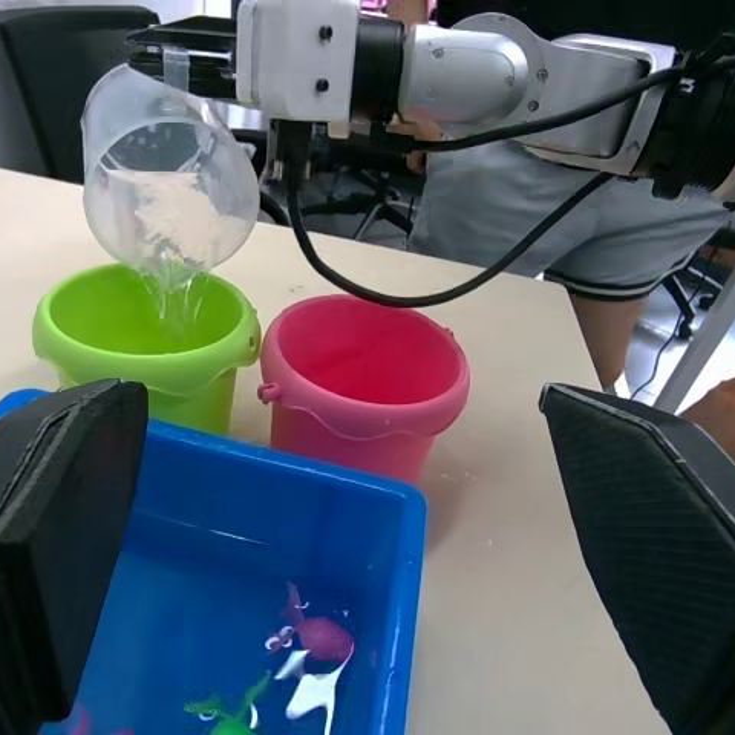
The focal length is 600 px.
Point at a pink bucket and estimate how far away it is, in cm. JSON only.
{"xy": [365, 380], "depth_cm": 37.0}
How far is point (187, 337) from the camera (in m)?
0.37
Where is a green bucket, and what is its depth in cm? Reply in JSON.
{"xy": [149, 339], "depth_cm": 37.2}
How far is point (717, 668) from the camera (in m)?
0.06
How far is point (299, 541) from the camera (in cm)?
27.5
